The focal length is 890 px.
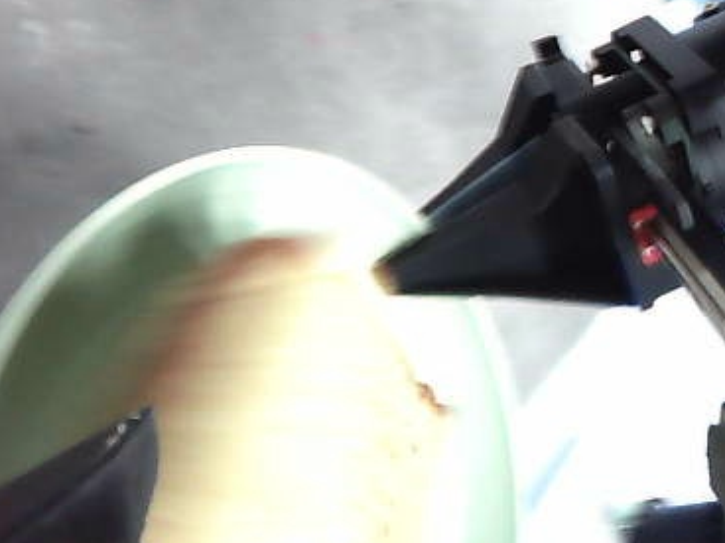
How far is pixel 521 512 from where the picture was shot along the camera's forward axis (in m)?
0.299

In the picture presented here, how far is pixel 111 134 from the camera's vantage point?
1.322 ft

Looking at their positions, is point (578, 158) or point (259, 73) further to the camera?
point (259, 73)

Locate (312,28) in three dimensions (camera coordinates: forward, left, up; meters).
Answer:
(0.499, 0.028, 0.136)

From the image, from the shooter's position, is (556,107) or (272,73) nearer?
(556,107)

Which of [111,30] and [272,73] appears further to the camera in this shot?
[272,73]

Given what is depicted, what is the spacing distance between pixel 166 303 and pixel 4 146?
6.45 inches

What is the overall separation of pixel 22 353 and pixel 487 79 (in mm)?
423

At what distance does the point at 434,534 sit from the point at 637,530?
311 millimetres

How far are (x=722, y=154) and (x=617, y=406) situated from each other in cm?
38.1

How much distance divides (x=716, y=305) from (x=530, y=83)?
0.098 meters

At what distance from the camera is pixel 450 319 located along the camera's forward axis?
29.9 centimetres

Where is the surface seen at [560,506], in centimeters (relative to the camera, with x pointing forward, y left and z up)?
(51.6, -11.5, -13.7)

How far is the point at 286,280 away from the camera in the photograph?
0.820 feet

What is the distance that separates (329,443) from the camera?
9.74 inches

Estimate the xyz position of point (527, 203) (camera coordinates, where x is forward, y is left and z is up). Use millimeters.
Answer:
(235, -44, 18)

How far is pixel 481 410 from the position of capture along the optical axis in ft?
0.992

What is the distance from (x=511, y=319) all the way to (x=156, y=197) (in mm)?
326

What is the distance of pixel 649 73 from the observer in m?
0.235

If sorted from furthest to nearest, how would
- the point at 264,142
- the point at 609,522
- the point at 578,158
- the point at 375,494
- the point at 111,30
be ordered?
the point at 609,522
the point at 264,142
the point at 111,30
the point at 375,494
the point at 578,158

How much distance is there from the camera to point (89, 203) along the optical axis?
38.8 cm

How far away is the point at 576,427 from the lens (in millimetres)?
544

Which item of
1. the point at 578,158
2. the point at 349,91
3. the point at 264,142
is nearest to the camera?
the point at 578,158
